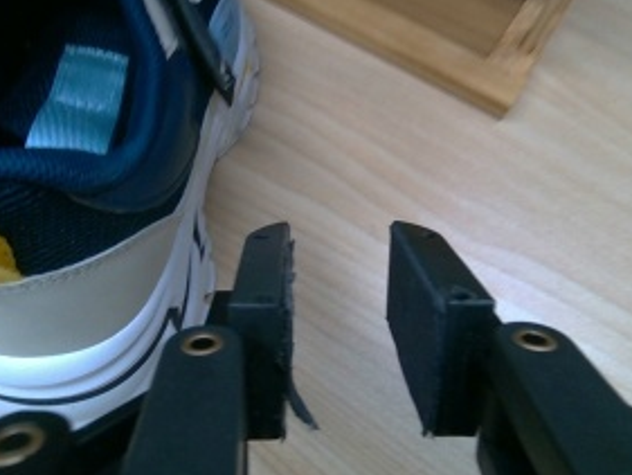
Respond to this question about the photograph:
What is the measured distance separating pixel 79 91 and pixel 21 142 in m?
0.024

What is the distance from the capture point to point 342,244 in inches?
7.76

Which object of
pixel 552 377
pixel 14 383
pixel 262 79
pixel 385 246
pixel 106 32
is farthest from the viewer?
pixel 262 79

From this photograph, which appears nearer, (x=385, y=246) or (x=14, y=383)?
(x=14, y=383)

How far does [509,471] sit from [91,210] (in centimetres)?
8.9

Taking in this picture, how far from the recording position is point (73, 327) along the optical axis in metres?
0.120

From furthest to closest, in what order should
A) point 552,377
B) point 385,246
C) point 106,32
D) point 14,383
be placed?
1. point 385,246
2. point 106,32
3. point 14,383
4. point 552,377

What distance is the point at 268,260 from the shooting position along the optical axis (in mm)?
89

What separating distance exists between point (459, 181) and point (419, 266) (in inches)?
5.49

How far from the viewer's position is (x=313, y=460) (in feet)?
0.536

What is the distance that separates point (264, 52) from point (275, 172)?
0.225ft

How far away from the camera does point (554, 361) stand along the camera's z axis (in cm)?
6.7

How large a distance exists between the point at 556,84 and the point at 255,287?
22.6 centimetres

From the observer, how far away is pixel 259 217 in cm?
19.9

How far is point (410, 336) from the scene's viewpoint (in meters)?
0.090

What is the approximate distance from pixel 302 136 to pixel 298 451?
12.8cm

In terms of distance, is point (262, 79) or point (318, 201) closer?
point (318, 201)

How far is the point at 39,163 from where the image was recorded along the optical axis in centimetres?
8.5

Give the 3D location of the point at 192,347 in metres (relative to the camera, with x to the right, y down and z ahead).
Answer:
(-0.018, 0.016, 0.071)

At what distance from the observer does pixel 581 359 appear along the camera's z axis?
67 millimetres

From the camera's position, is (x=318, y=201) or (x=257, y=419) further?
(x=318, y=201)

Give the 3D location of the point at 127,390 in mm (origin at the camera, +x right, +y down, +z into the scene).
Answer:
(-55, 44, 140)

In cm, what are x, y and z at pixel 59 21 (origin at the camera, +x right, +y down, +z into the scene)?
(-8.9, -7.5, 16.5)
